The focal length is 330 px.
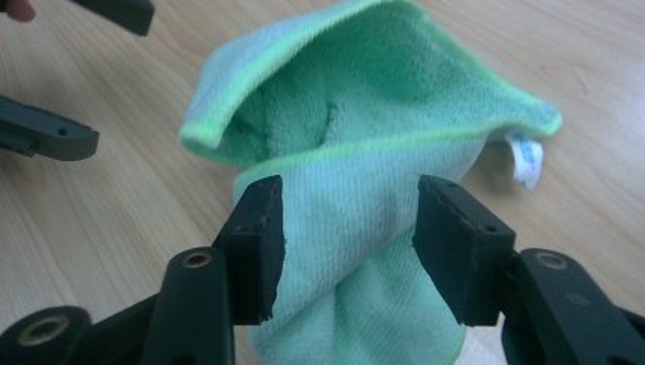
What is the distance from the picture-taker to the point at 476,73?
0.592 feet

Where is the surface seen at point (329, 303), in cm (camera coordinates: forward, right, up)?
(13.7, 0.3, -5.0)

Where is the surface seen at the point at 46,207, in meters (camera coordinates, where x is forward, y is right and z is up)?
(0.187, -0.157, -0.015)

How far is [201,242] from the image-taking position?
171 mm

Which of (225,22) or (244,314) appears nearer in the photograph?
(244,314)

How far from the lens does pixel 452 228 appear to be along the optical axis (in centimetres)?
8.0

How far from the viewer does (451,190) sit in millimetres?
91

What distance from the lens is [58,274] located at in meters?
0.168

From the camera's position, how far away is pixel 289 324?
0.399 ft

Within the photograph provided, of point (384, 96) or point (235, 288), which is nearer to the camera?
point (235, 288)

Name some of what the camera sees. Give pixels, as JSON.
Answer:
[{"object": "green cloth", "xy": [365, 137]}]

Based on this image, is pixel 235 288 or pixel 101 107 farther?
pixel 101 107

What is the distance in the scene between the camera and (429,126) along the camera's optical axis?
176 mm

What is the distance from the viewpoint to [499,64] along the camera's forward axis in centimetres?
21.8

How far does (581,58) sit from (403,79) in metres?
0.133

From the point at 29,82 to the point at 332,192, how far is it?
0.831 feet

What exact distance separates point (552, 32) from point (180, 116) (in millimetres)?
261
